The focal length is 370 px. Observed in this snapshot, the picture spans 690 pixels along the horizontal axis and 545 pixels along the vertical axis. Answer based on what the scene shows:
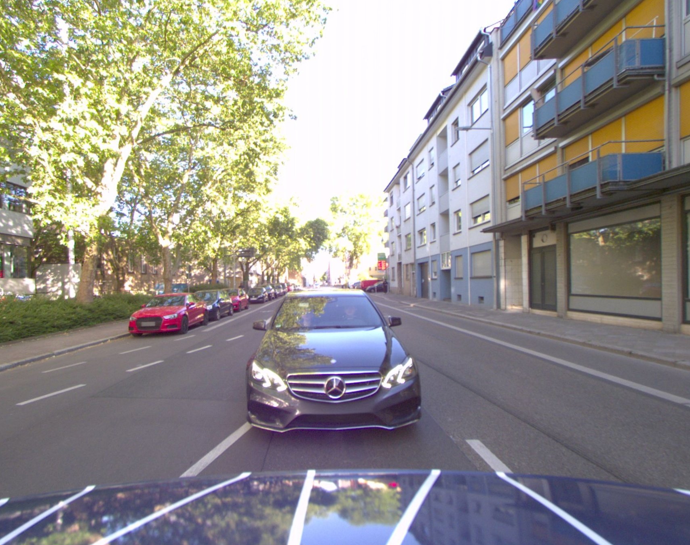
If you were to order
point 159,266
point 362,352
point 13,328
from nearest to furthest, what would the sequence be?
point 362,352 < point 13,328 < point 159,266

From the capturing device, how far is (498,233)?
17307 millimetres

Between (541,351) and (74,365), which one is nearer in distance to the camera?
(74,365)

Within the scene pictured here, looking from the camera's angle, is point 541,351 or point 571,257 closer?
point 541,351

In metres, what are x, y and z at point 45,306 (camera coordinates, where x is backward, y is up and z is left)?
(-12.82, -1.28, 11.30)

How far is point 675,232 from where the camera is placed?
31.8ft

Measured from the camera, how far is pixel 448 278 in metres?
26.8

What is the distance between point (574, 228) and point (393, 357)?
475 inches

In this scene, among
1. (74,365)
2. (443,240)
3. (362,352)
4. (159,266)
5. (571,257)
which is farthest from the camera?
(159,266)

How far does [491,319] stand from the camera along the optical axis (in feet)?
50.1

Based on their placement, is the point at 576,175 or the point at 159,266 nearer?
the point at 576,175

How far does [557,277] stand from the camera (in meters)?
14.2

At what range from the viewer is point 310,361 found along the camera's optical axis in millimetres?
3866

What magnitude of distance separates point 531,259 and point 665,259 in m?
5.81

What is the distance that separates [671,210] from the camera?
32.2 feet

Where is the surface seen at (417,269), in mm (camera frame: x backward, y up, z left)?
(-33001, 245, -6175)

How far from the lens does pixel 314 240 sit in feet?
171

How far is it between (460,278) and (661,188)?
47.9 feet

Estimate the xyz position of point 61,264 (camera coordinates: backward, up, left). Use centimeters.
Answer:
(-3441, 84, 2851)

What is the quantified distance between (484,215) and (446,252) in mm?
5789

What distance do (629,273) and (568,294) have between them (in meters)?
2.16

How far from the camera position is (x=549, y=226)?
1457 cm

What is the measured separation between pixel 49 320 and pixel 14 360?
3.90 metres
